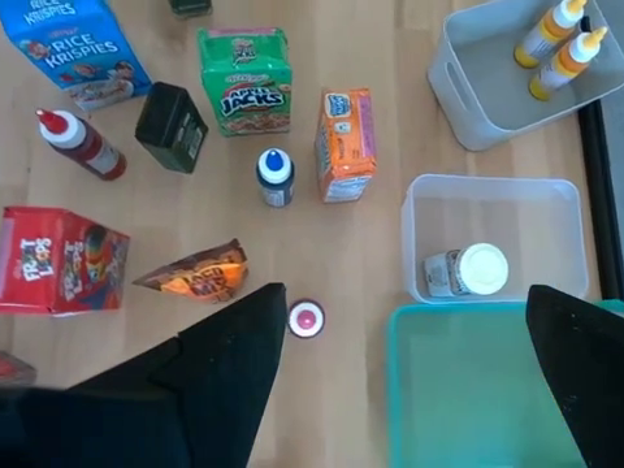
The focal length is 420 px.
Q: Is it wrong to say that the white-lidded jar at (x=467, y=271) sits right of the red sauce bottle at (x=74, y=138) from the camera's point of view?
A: no
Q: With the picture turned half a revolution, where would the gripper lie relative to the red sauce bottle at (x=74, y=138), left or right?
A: left
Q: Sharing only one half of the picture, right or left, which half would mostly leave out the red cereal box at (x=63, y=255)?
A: right
